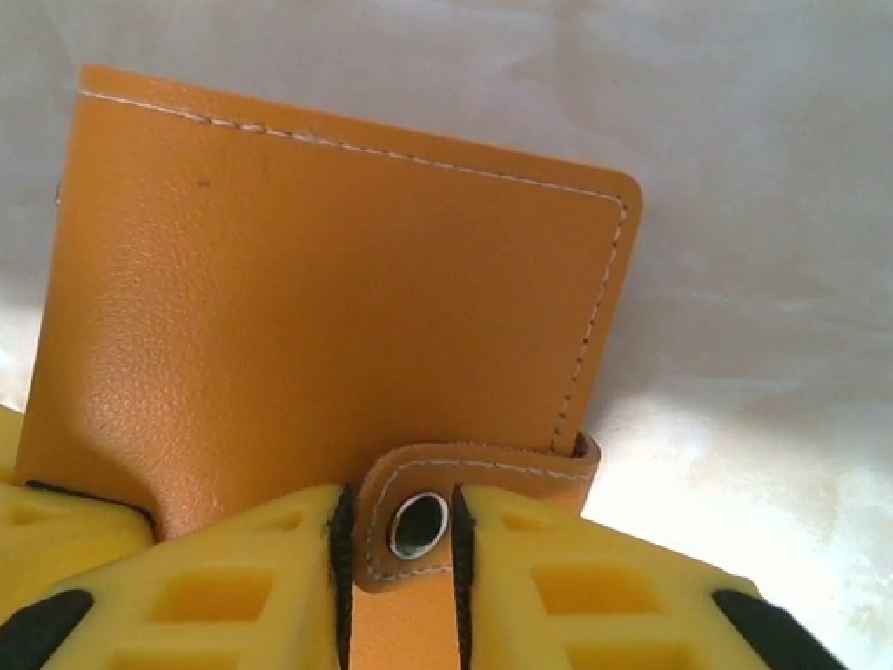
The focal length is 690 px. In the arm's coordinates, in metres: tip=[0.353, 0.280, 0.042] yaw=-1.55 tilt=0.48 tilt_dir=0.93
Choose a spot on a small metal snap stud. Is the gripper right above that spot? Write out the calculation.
Small metal snap stud: pixel (420, 522)
Spot straight below the gripper: (407, 518)
Error right in the image ≈ 0.002 m
Error up in the image ≈ -0.001 m
Image right, in the arm's axes = (cos(yaw), sin(yaw)) = (cos(-1.55), sin(-1.55)) = (0.021, -1.000)
Image up, in the arm's axes = (-sin(yaw), cos(yaw)) = (1.000, 0.021)
Move = error right × image right + error up × image up = 0.002 × (0.021, -1.000) + (-0.001) × (1.000, 0.021) = (-0.001, -0.002) m
New position = tip + move = (0.353, 0.280) + (-0.001, -0.002) = (0.352, 0.278) m
Length of the move = √((-0.001)² + (-0.002)²) = 0.002 m
Lined up (within 0.02 m)? 0.002 < 0.02, so yes
